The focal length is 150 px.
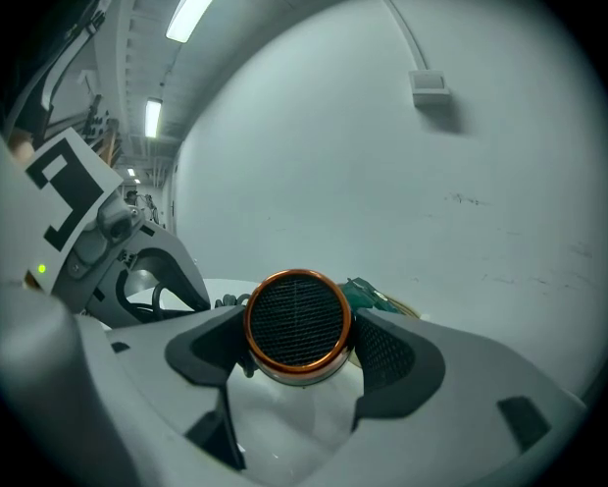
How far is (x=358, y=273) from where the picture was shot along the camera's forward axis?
36.8cm

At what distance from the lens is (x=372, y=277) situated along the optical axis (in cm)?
34.7

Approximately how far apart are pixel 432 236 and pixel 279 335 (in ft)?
1.125

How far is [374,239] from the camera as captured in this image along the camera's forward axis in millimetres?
338

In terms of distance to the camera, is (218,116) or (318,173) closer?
(318,173)

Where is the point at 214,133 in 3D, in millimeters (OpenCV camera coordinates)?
(-717, -880, 894)

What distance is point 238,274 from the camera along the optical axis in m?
0.737

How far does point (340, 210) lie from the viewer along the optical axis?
381mm

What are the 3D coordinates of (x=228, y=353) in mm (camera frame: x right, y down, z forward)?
(-49, 73, 78)

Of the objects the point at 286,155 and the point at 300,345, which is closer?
the point at 300,345

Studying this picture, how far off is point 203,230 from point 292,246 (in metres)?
0.948

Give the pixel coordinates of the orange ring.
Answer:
[251, 337]

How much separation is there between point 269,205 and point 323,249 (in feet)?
0.914

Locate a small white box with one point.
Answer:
(430, 85)

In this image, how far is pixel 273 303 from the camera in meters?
0.096

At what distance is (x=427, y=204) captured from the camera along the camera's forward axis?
257 millimetres

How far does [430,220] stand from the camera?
256 mm

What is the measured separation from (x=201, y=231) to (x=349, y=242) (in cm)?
119.7

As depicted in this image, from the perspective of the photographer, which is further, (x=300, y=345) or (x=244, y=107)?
(x=244, y=107)
